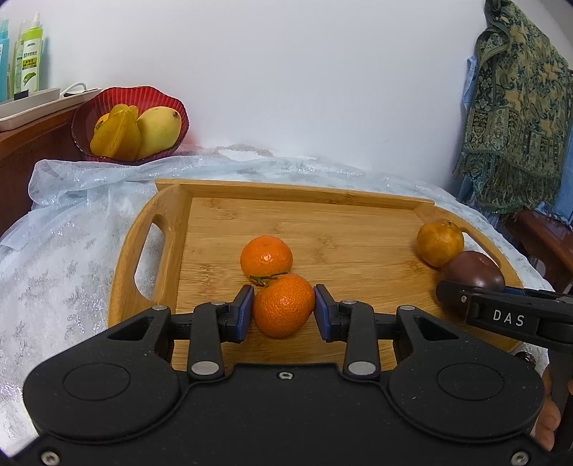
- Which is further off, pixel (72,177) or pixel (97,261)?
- pixel (72,177)
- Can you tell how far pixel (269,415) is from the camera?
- 4.5 centimeters
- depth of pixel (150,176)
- 30.8 centimeters
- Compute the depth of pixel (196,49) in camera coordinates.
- 45.4 centimeters
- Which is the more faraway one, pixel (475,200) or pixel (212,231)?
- pixel (475,200)
